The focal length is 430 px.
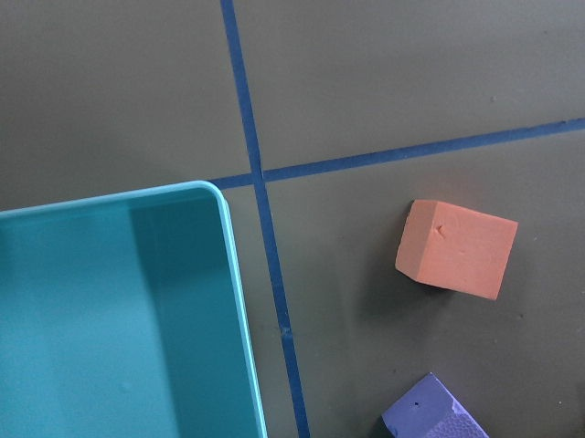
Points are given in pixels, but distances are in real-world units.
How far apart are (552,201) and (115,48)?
1.271ft

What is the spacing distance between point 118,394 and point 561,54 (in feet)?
1.557

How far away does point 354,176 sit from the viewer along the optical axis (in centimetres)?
35.8

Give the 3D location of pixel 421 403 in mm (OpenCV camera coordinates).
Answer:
(106, 151, 350)

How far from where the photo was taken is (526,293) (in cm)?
37.5

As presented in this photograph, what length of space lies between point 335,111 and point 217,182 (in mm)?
114

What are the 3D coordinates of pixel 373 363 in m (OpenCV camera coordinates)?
(0.070, 0.125, 0.372)

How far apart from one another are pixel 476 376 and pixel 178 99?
351 millimetres

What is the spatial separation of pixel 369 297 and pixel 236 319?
116 mm

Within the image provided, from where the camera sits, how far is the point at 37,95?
13.28 inches

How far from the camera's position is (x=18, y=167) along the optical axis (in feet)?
1.118

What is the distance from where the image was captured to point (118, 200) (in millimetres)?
251

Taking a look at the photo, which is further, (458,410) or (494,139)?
(494,139)

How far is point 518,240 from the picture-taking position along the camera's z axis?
0.370 metres

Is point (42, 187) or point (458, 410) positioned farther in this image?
point (42, 187)

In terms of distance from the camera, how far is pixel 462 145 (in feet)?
1.183

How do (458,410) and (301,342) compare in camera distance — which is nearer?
(458,410)

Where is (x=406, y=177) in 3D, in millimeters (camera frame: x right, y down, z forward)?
(96, -37, 360)

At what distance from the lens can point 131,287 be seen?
35.3 centimetres

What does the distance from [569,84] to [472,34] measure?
3.75 inches

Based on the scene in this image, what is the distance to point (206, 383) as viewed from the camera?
363 millimetres
